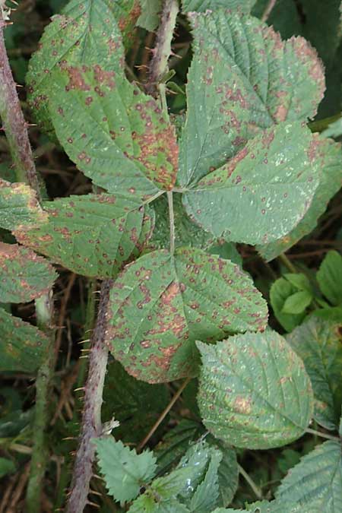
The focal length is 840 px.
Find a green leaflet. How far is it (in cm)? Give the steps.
Location: (242, 88)
Opposite edges: (178, 179), (280, 38)
Apparent span = √((280 - 178)² + (179 - 38)²) = 174 px
Physical span ≈ 7.5 cm
Depth = focal length · physical span / apparent span = 840 · 7.5 / 174 = 36.2 cm
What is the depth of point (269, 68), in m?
0.37
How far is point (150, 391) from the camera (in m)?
0.42
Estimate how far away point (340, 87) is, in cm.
46.4
